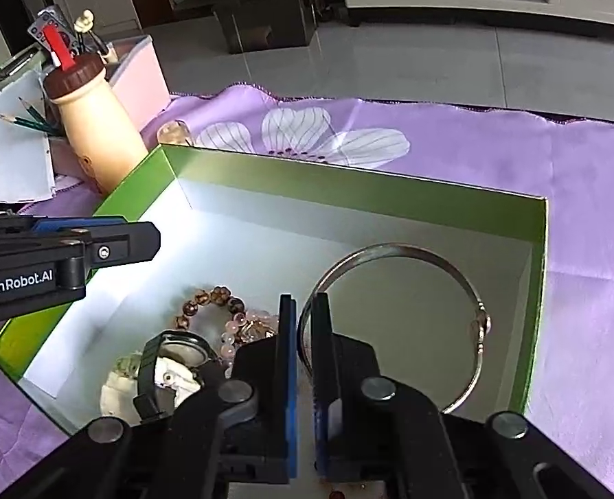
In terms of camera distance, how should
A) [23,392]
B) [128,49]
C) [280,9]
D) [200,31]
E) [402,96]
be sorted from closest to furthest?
1. [23,392]
2. [128,49]
3. [402,96]
4. [280,9]
5. [200,31]

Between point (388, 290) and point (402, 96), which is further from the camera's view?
point (402, 96)

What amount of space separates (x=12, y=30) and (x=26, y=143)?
3638 millimetres

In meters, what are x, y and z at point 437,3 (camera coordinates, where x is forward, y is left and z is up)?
(1.407, -0.522, 0.956)

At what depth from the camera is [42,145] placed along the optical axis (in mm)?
386

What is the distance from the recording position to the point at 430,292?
10.34 inches

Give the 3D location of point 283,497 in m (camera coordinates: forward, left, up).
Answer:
(0.197, 0.012, -0.133)

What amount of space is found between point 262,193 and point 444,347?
16.1cm

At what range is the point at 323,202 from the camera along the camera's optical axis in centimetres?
27.7

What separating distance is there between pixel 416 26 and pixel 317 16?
1.444ft

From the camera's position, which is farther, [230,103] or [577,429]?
[230,103]

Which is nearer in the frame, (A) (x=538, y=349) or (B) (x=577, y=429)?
(B) (x=577, y=429)

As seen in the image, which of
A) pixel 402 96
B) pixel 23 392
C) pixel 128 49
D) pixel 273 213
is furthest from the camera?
pixel 402 96

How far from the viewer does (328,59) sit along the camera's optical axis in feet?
4.811

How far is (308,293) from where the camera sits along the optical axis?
28.1cm

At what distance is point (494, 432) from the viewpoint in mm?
67

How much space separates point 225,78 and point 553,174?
4.764 feet

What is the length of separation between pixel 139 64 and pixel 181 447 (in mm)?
480

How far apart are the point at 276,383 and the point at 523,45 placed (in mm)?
1669

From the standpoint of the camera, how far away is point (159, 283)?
310mm

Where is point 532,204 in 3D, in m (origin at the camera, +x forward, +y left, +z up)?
(0.204, -0.121, 0.022)

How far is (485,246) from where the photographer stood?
0.243 metres

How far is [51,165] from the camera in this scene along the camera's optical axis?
16.03 inches
